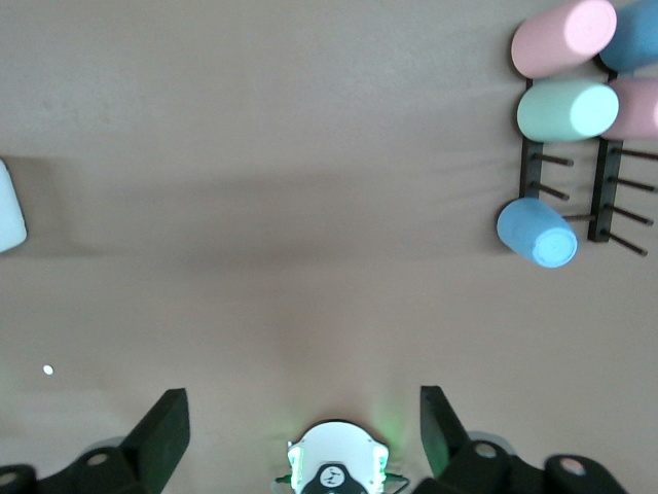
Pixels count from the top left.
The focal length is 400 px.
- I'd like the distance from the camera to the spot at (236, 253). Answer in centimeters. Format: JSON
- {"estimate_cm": 63.9}
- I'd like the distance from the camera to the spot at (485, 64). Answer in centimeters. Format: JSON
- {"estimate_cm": 52.5}
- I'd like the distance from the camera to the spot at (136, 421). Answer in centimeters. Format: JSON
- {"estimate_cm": 77.0}
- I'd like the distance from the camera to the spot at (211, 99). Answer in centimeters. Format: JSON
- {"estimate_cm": 56.0}
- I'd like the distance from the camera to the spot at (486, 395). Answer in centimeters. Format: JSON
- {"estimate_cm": 70.3}
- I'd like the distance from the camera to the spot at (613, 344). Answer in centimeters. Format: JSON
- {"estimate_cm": 65.4}
